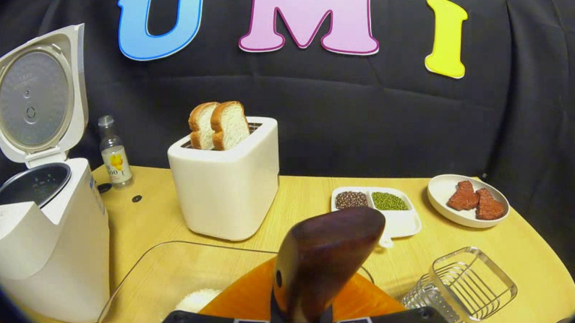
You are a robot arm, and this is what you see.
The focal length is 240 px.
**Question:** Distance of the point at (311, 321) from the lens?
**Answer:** 7.4 cm or so.

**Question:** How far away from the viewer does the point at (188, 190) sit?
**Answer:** Maybe 30.1 cm.

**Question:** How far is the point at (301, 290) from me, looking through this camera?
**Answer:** Depth: 6.7 cm.

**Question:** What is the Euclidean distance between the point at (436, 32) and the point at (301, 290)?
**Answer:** It's about 77.5 cm.

